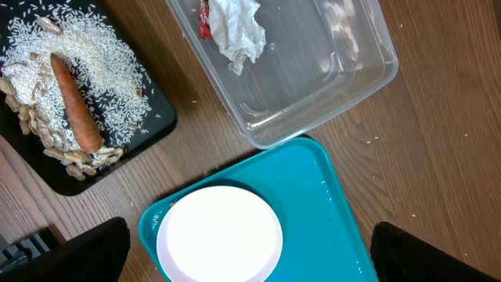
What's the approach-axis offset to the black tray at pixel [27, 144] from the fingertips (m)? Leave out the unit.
0.217
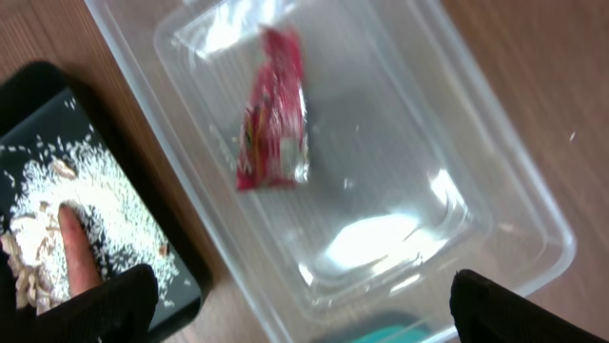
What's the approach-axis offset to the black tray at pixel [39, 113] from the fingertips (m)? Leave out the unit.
0.233
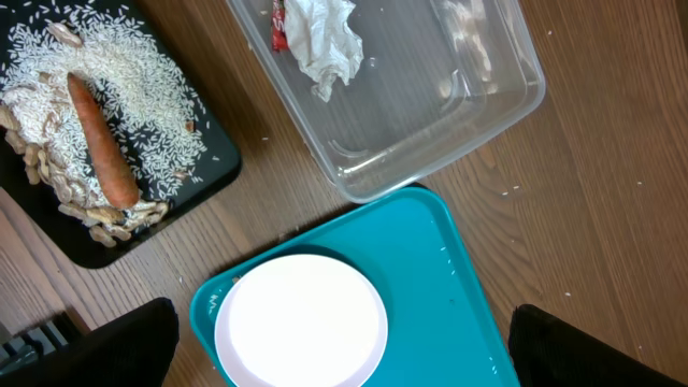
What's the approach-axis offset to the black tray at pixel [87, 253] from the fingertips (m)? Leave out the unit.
0.205
